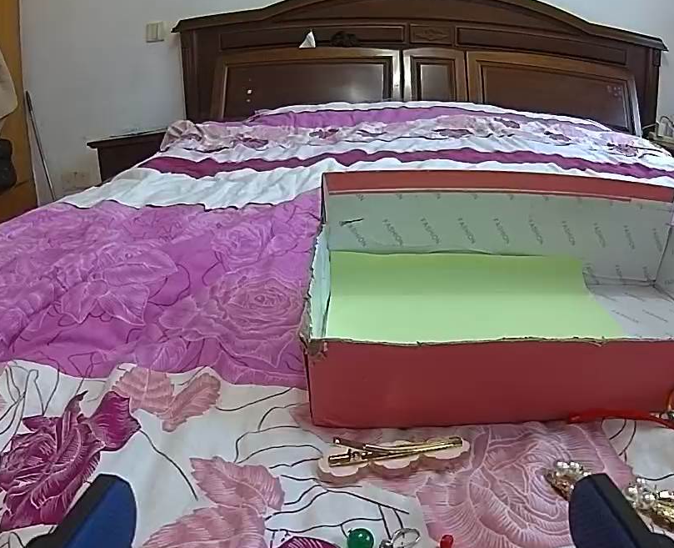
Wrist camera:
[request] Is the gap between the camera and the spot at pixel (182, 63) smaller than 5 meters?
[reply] yes
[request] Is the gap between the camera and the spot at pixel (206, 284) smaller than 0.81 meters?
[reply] yes
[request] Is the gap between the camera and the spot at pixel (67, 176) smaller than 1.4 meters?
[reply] no
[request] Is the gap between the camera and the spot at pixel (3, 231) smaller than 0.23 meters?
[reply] no
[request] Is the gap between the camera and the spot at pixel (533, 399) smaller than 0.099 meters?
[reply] no
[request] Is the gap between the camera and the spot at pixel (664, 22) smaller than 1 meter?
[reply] no
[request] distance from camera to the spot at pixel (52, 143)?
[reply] ~2.17 meters
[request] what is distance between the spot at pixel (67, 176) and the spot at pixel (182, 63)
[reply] ~0.79 meters
